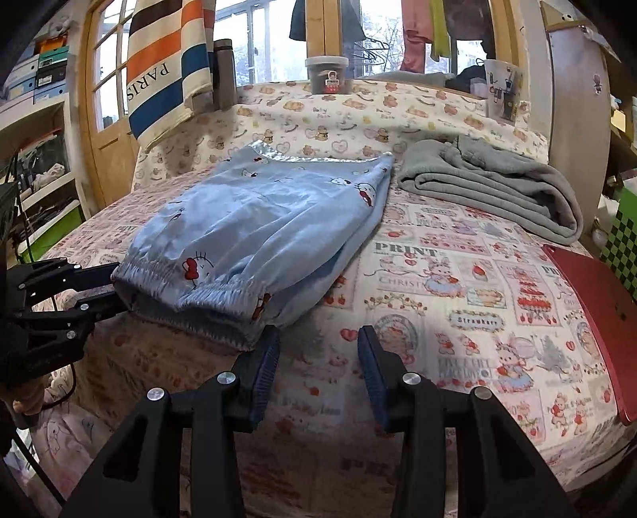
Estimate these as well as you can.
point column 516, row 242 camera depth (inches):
7.9
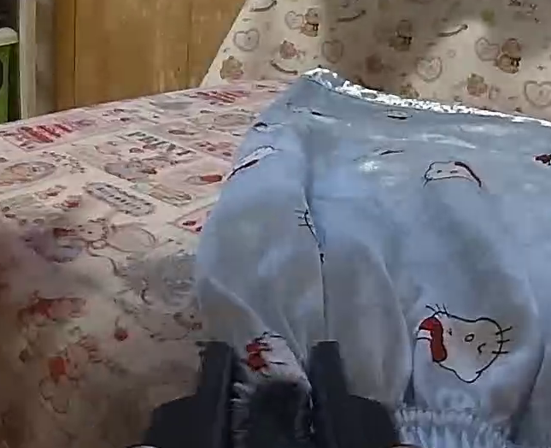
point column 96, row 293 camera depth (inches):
6.2
